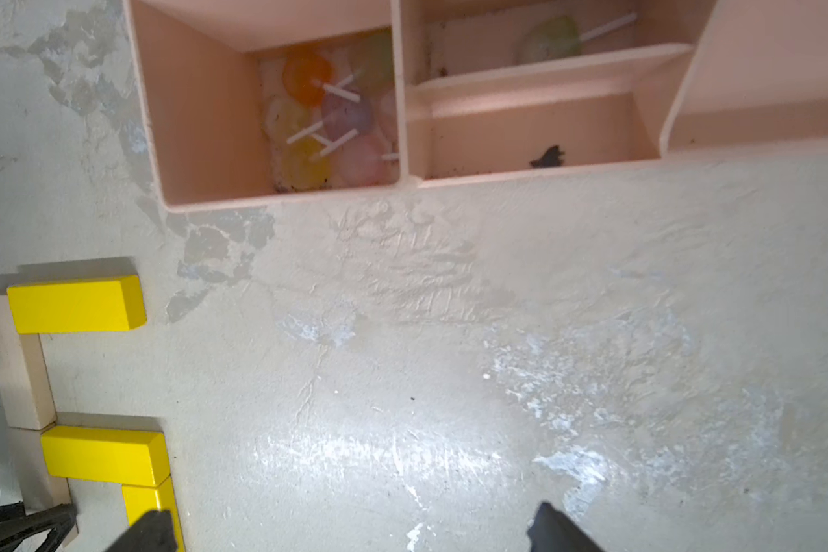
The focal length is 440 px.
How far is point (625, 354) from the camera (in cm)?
20.8
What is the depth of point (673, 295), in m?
0.197
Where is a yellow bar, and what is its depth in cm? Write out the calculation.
Position in the image: (79, 305)
Edges: (74, 281), (79, 332)
Apparent size = sqrt((79 - 74)^2 + (332 - 281)^2) = 51 px
Real size: about 3.0 cm
Depth = focal length * real size / apparent size = 440 * 3.0 / 51 = 25.9 cm
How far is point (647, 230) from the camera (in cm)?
19.4
